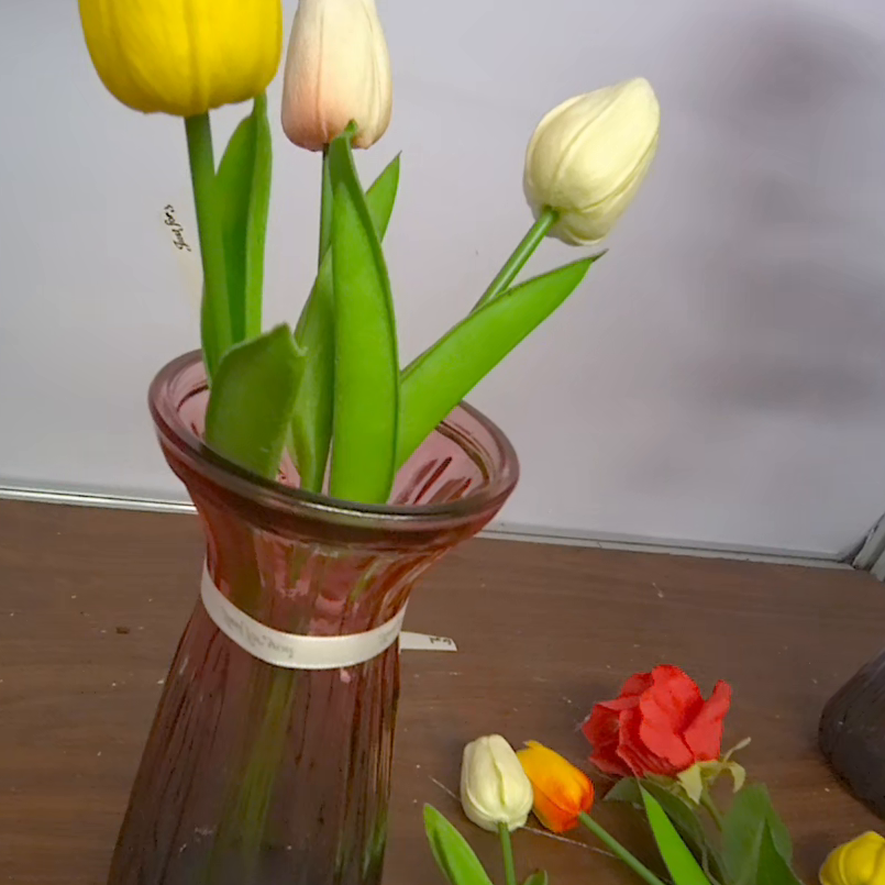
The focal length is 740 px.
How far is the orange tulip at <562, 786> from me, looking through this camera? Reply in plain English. Maybe 378 millimetres.
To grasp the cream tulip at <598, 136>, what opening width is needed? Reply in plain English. Just about 33 millimetres.
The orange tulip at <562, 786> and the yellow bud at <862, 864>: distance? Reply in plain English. roughly 158 millimetres
